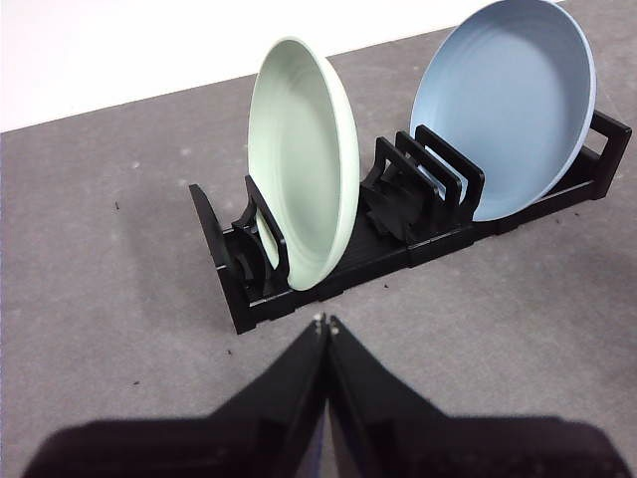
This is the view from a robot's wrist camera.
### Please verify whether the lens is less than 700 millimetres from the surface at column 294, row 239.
yes

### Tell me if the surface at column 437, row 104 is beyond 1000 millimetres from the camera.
no

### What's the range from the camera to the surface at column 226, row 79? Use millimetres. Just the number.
769

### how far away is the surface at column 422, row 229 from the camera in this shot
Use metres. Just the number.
0.415

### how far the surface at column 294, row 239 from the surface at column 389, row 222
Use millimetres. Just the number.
98

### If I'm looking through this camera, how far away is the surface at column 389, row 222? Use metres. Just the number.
0.440

